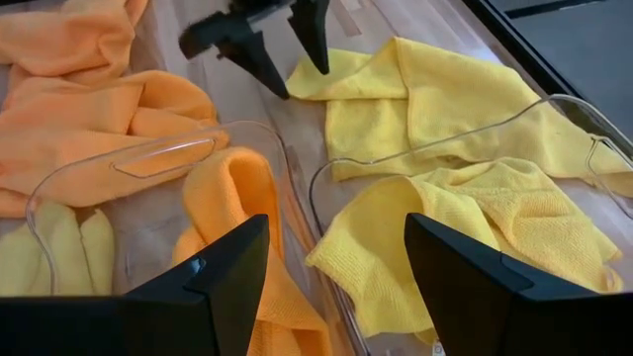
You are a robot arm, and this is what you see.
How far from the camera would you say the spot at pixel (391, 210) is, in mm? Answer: 236 mm.
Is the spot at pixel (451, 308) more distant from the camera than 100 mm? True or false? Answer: False.
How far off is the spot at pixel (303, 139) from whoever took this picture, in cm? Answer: 36.1 cm.
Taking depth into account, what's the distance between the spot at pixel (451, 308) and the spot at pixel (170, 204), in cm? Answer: 29.5 cm.
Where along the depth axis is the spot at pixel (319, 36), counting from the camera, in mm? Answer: 335 mm.
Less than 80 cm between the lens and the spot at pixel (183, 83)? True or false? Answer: True.
